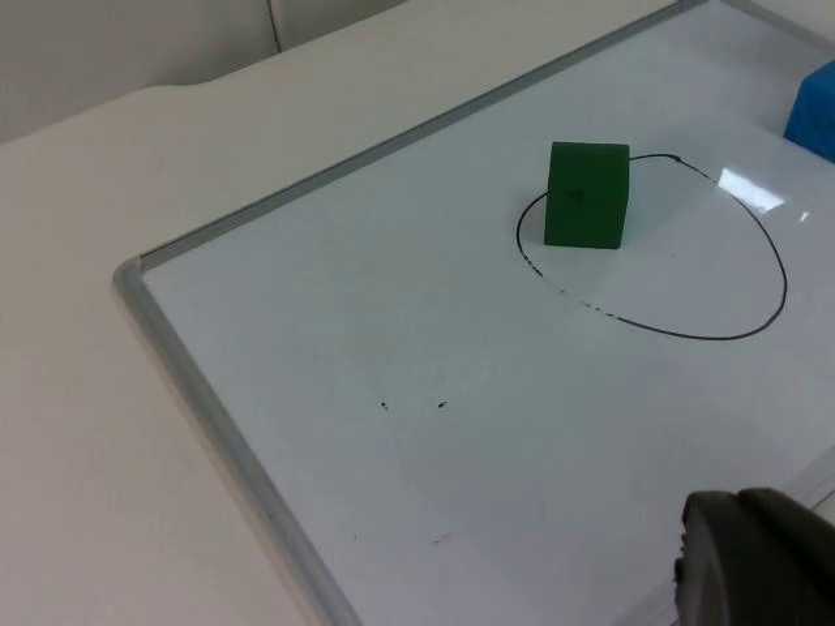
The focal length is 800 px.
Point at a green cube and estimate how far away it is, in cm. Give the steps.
Pixel: (587, 196)
Endpoints: (585, 248), (590, 142)
Size in the image = sqrt((590 - 585)^2 + (248 - 142)^2) = 106 px
Actual size: about 6.8 cm
Depth = focal length * actual size / size in the image = 800 * 6.8 / 106 = 51.3 cm
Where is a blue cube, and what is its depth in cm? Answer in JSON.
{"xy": [812, 111], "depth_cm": 56.8}
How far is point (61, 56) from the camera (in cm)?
65.4
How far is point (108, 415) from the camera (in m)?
0.472
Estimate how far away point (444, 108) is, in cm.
65.2
